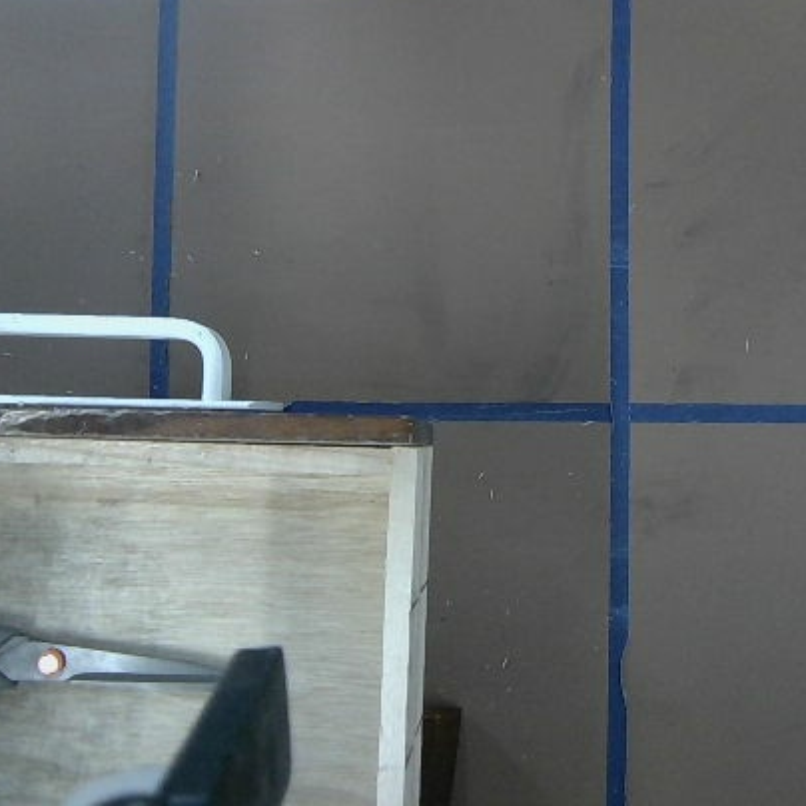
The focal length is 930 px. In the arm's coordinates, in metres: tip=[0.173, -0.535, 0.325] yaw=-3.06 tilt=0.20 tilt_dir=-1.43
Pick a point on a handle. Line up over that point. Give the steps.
Handle: at (136, 326)
Going straight down, the gripper lands at: (531, 500)
Offset right in the picture ≈ -0.145 m
Offset up in the picture ≈ 0.079 m
Picture right, in the arm's axes = (cos(yaw), sin(yaw)) = (cos(-3.06), sin(-3.06)) = (-0.997, -0.082)
Picture up, in the arm's axes = (-sin(yaw), cos(yaw)) = (0.082, -0.997)
Move = offset right × picture right + offset up × picture up = -0.145 × (-0.997, -0.082) + 0.079 × (0.082, -0.997) = (0.151, -0.067) m
Goal = tip + move = (0.173, -0.535) + (0.151, -0.067) = (0.324, -0.602) m
Length of the move = √(0.151² + (-0.067)²) = 0.165 m
Already lined up (within 0.02 m)? 0.165 ≥ 0.02, so no
